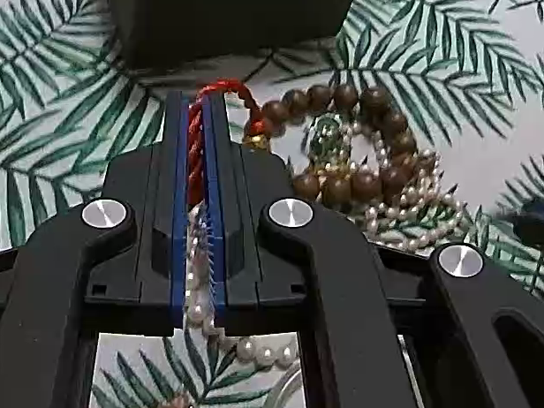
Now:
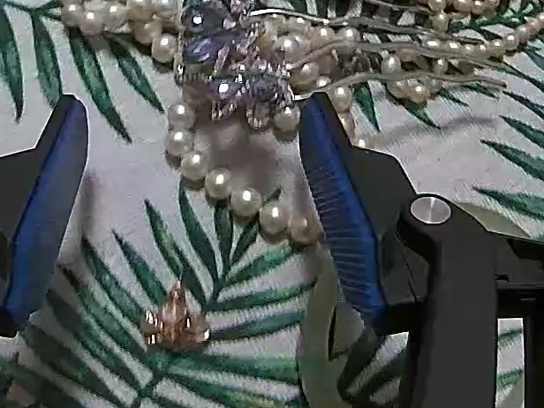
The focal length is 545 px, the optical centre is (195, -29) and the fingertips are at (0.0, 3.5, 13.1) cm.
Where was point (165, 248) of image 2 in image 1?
[173, 363]
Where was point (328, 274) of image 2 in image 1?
[277, 385]
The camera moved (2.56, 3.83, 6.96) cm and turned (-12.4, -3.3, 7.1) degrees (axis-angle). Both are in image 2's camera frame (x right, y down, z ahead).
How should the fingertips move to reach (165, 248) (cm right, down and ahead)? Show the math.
In image 1: (173, 363)
Lens distortion: too large to triangulate
Estimated depth: about 12.2 cm
Right of the camera: about -0.7 cm
Down from the camera: about 6.8 cm
Offset = (right, down, depth) - fingertips = (-0.7, 6.8, 12.2) - (0.0, 3.5, 13.1) = (-0.7, 3.3, -0.9) cm
Would closing now pinch that exact spot? no
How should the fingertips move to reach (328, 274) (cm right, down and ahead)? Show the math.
In image 1: (277, 385)
Lens distortion: too large to triangulate
Estimated depth: about 11.6 cm
Right of the camera: about 3.3 cm
Down from the camera: about 7.4 cm
Offset = (right, down, depth) - fingertips = (3.3, 7.4, 11.6) - (0.0, 3.5, 13.1) = (3.3, 3.9, -1.5) cm
Would closing now pinch that exact spot? no
